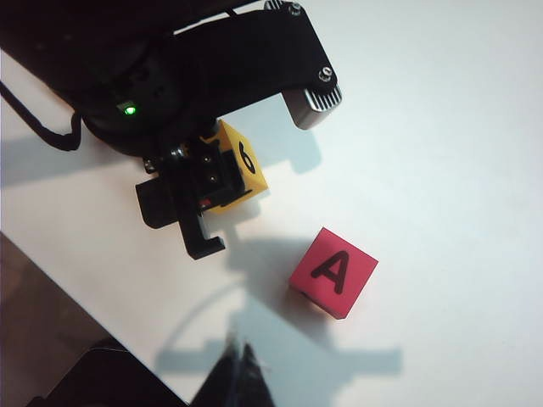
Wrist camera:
**Question:** If this photo were mirrored horizontally, would the yellow block located at (231, 139) appear to the right or left of the red block located at (333, 273)?
**Answer:** right

**Question:** If the photo is rotated 180 degrees, on which side of the yellow block located at (231, 139) does the red block located at (333, 273) appear, right or left?
**Answer:** left

